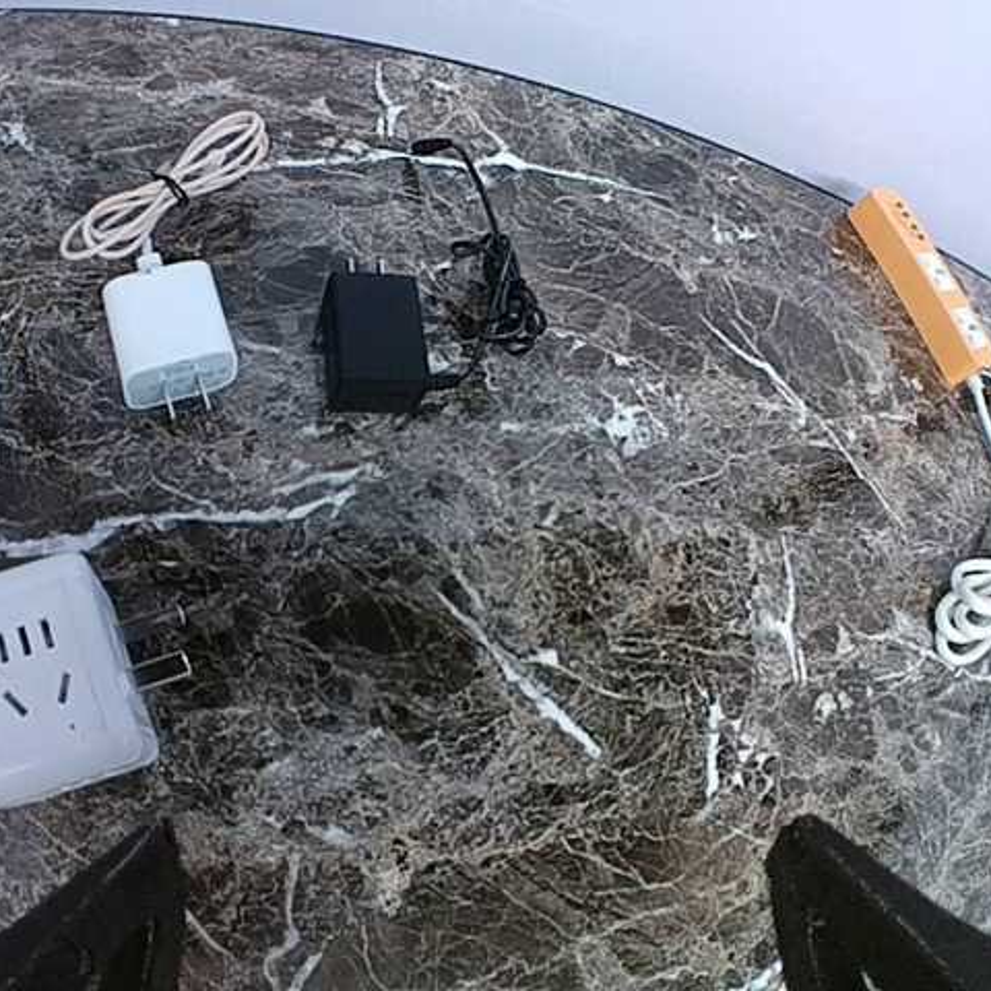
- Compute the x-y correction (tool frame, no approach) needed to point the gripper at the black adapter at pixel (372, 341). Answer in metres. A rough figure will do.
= 0.04 left, 0.04 up
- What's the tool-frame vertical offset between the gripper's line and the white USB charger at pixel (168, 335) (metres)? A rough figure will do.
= 0.05 up
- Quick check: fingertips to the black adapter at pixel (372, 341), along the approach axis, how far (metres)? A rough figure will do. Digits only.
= 0.19
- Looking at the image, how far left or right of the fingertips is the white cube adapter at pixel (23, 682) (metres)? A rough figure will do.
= 0.11 left
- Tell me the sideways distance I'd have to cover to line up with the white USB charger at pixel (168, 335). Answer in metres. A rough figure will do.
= 0.11 left
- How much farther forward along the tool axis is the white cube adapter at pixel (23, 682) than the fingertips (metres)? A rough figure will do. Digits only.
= 0.05
